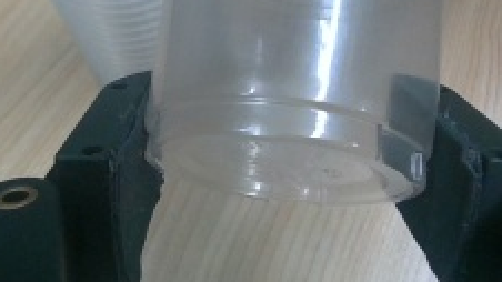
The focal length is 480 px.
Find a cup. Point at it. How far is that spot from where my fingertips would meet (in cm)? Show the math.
Where the fingertips would meet: pixel (269, 128), depth ≈ 11.4 cm
Cup: pixel (292, 112), depth ≈ 7.1 cm
Forward = object depth − fingertip depth = 7.1 − 11.4 = -4.3 cm
Right of the fingertips ≈ 0.0 cm
Down from the fingertips ≈ -0.5 cm
Distance = √(forward² + right² + down²) = √((-4.3)² + 0.0² + (-0.5)²) = 4.3 cm
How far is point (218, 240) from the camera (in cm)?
20.2
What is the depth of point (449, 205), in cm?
7.9
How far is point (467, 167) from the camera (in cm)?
7.4
